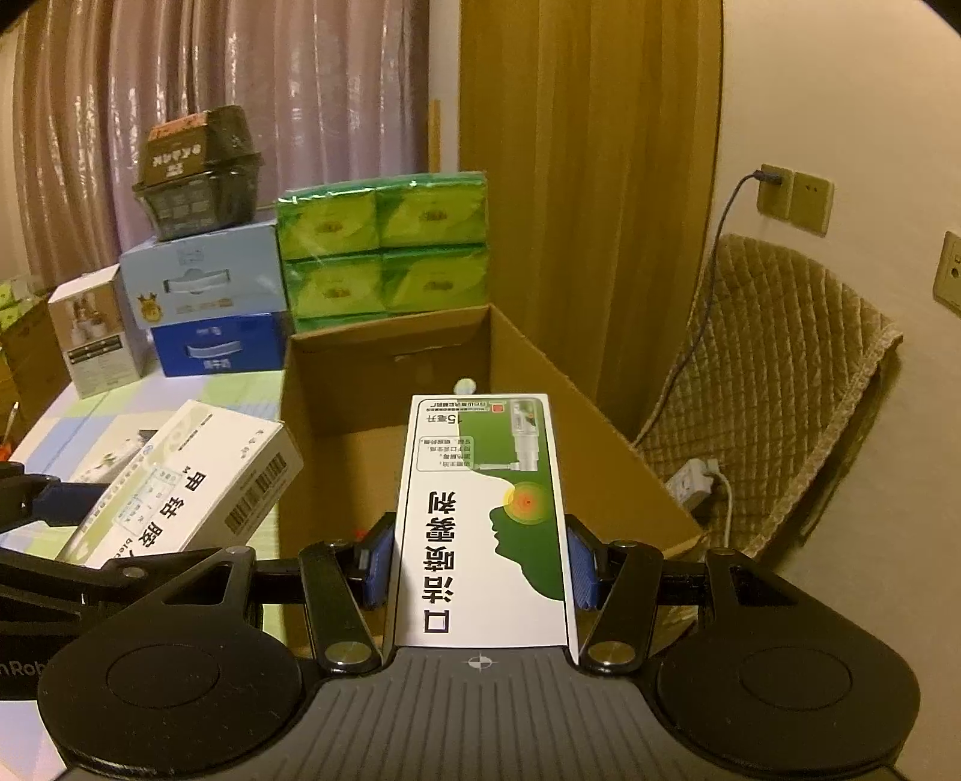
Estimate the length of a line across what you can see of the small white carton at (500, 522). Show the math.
Physical span ≈ 4.8 cm
Opposite edges: (397, 514), (565, 527)
Span in the image = sqrt((565 - 397)^2 + (527 - 514)^2) = 169 px
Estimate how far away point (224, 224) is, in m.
0.49
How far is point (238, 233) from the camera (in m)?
0.48
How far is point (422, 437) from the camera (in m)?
0.15
